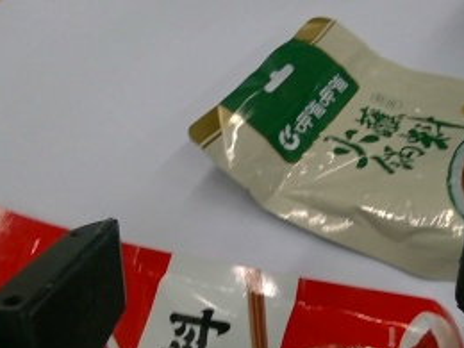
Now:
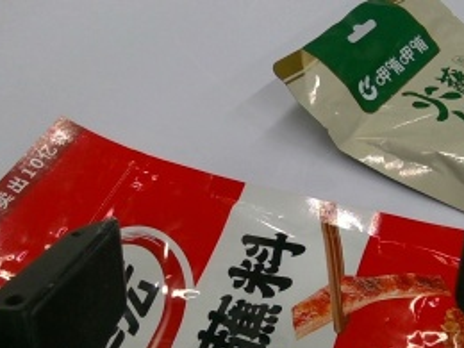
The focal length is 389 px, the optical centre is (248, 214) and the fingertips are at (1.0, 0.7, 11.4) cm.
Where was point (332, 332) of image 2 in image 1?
out of view
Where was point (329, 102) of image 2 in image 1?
[248, 160]
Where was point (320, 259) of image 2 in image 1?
[244, 337]
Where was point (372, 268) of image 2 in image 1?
[295, 341]
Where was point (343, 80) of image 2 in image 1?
[262, 133]
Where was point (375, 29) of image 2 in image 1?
[293, 74]
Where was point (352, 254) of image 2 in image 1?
[276, 327]
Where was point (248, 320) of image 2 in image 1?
out of view
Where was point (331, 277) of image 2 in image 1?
out of view
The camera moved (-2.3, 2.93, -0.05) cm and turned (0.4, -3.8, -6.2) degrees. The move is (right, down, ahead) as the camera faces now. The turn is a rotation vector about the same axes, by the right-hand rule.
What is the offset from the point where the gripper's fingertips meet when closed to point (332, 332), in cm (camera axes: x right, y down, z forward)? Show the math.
Match in image 1: out of view, so can't triangulate
Estimated depth ≈ 12.4 cm
Right of the camera = (x - centre x) * depth / focal length = (332 - 248) * 12.4 / 389 = 2.7 cm
Down from the camera = (y - centre y) * depth / focal length = (332 - 214) * 12.4 / 389 = 3.8 cm
From the fingertips = (right, down, depth) - fingertips = (2.7, 3.8, 12.4) - (1.0, 0.7, 11.4) = (1.7, 3.1, 1.0) cm
Would closing now pinch that exact spot? no
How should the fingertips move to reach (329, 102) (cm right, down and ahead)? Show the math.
Match in image 1: (248, 160)
Lens distortion: small
Corrected for the turn = (248, 160) rotated by (-0.4, 3.8, 6.2) degrees = (279, 164)
Parallax in y = 164 - 102 = 62 px
Pixels from centre = 164 - 214 = -50 px
Depth = (focal length * move down - pixels from centre * move ahead) / parallax = (389 * 2.93 - (-50) * (-0.05)) / 62 = (1139.77 - 2.5) / 62 = 1137.27 / 62 = 18.3 cm
Right of the camera = (x - centre x) * depth / focal length = (329 - 248) * 18.3 / 389 = 3.8 cm
Down from the camera = (y - centre y) * depth / focal length = (102 - 214) * 18.3 / 389 = -5.3 cm
From the fingertips = (right, down, depth) - fingertips = (3.8, -5.3, 18.3) - (1.0, 0.7, 11.4) = (2.8, -6.0, 6.9) cm
Would closing now pinch that exact spot? no
